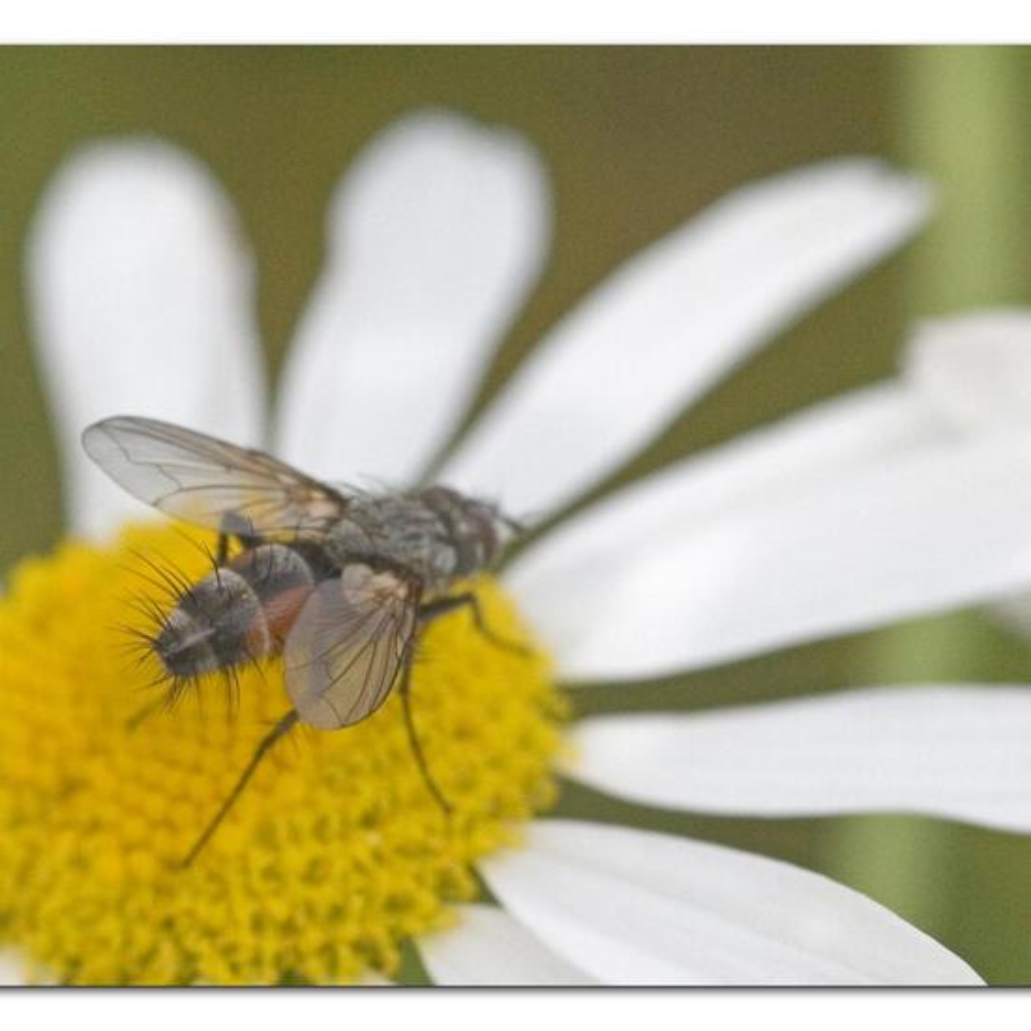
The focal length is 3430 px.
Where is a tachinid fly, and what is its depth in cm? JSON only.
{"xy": [304, 574], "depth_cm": 7.3}
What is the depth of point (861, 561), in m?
0.08
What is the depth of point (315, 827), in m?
0.08
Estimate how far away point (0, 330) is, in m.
0.10
